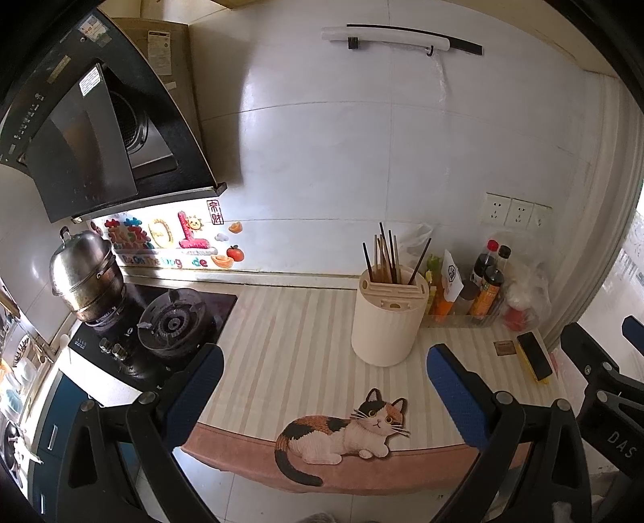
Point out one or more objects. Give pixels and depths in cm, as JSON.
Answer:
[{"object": "holder", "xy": [387, 322], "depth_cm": 44.3}]

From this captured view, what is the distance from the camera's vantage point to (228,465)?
36.5 cm

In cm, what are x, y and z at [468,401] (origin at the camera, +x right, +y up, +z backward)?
(5.5, -4.9, -7.4)

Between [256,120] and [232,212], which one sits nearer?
[256,120]

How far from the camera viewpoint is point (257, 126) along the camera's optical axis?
475 mm

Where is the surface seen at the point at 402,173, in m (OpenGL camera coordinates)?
(0.176, 0.232, -0.517)

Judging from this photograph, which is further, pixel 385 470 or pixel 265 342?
pixel 265 342

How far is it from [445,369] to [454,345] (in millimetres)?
579

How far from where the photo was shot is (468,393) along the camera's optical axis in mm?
75

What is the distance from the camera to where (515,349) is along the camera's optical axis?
20.91 inches

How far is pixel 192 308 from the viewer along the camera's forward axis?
65.2 centimetres

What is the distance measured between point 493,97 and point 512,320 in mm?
594

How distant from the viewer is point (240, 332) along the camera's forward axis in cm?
63.8

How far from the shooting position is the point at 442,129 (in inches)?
16.98

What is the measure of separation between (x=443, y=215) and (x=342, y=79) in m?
0.41

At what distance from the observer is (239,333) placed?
0.64m

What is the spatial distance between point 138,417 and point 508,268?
762mm
